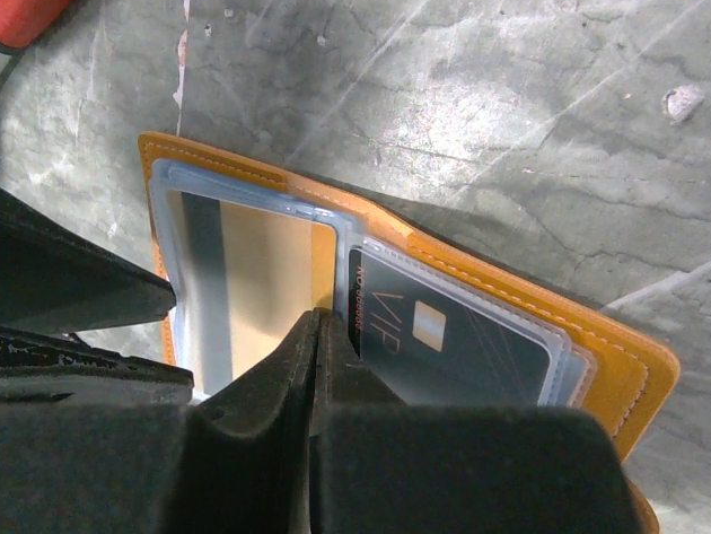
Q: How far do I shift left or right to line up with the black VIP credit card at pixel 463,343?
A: right 3.4 cm
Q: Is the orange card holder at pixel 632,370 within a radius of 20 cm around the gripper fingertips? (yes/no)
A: yes
